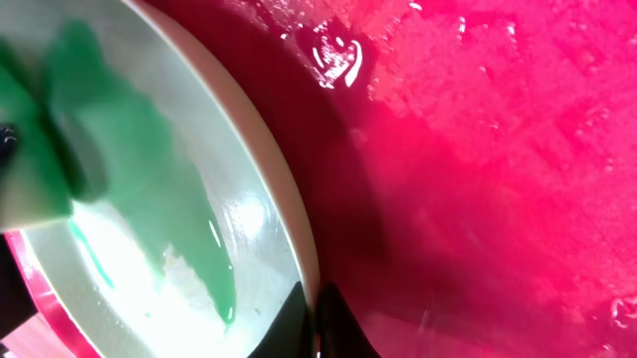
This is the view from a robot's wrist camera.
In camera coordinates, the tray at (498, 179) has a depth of 7 cm.
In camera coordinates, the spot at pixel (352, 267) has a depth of 9 cm.
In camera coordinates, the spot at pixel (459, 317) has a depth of 8 cm.
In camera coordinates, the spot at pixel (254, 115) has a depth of 9 cm.
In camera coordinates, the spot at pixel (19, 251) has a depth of 22 cm.
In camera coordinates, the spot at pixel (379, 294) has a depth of 9 cm.
